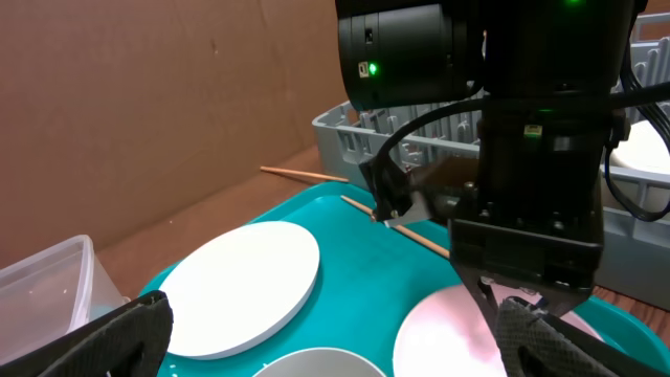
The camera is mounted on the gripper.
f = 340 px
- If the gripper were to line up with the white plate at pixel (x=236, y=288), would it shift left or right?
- left
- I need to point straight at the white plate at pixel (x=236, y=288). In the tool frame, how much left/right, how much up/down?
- 10.8 centimetres to the left, 18.4 centimetres down
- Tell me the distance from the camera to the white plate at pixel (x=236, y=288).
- approximately 36.6 centimetres
